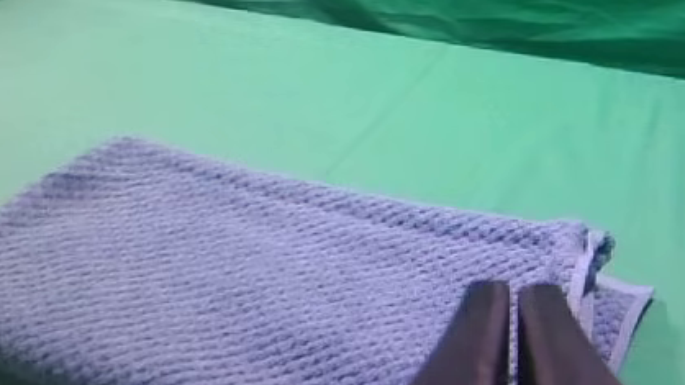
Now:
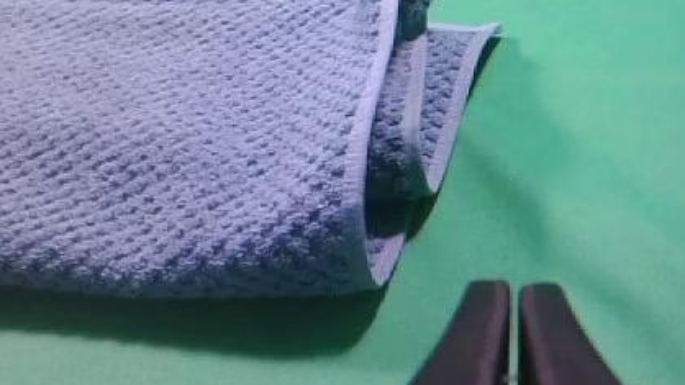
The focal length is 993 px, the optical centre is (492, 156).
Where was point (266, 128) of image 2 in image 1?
hidden
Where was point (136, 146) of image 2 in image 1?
[371, 367]
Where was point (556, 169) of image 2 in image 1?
out of view
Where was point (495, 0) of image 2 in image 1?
[653, 260]
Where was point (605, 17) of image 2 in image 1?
out of view
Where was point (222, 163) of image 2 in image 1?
out of view
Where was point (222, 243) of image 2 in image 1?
out of view
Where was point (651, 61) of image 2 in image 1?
out of view
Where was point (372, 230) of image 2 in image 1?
out of view
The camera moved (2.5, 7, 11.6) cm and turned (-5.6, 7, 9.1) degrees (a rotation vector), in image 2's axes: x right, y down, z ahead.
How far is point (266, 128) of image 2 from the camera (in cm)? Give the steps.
In image 1: hidden, so can't triangulate
Depth by eye ≈ 35.8 cm
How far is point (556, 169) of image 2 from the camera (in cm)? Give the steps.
In image 1: out of view, so can't triangulate
Depth by eye ≈ 38.5 cm
